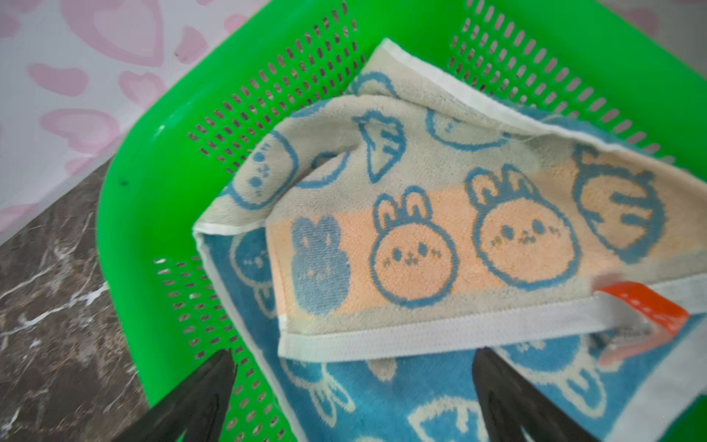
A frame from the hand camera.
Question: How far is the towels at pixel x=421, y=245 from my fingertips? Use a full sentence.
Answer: The Euclidean distance from the gripper fingertips to the towels at pixel x=421, y=245 is 7.5 centimeters.

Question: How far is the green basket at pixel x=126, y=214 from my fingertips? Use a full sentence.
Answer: The Euclidean distance from the gripper fingertips to the green basket at pixel x=126, y=214 is 14.9 centimeters.

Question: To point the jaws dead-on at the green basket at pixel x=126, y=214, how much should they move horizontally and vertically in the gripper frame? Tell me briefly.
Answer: Go 12.9 centimeters left and 2.6 centimeters up.

